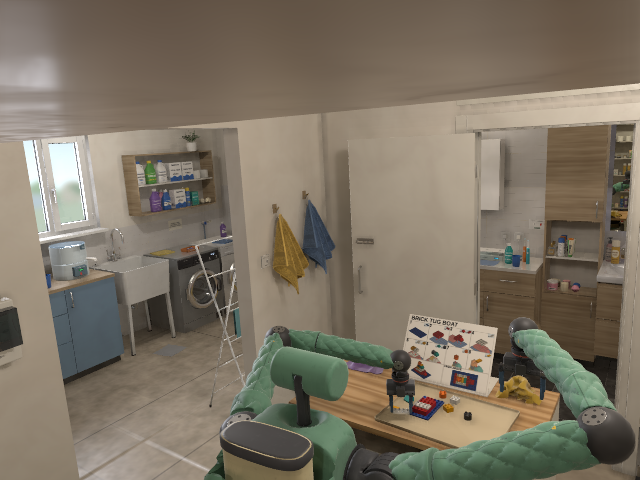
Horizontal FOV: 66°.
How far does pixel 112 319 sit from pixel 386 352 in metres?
3.487

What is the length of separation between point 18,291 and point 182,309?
11.229 ft

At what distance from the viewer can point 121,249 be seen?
5.322 meters

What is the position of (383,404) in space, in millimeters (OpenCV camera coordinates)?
(273, 706, 2112)

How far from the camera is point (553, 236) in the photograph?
4.289 meters

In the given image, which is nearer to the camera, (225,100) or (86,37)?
(86,37)

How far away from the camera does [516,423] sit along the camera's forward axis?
1923 mm

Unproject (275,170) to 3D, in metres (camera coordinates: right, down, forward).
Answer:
(-0.287, -0.449, 3.177)

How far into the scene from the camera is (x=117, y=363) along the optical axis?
4721mm

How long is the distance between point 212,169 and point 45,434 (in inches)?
170.22

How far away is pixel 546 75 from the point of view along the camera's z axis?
0.238 ft

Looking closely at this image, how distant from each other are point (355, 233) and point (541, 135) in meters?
2.031

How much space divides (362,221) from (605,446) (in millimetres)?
2387

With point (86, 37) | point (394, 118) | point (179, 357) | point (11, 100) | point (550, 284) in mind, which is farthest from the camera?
point (179, 357)

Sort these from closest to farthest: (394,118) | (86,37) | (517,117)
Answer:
(86,37), (517,117), (394,118)

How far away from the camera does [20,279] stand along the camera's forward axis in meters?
1.933

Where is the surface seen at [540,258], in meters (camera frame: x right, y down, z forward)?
(1.959, 0.164, 4.372)

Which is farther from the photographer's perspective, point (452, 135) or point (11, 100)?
point (452, 135)

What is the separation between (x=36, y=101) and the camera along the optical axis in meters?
0.070

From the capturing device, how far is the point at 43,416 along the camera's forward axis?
6.706 ft

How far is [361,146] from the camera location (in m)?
3.226

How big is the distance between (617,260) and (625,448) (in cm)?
341.5

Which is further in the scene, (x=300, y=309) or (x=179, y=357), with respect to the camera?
(x=179, y=357)
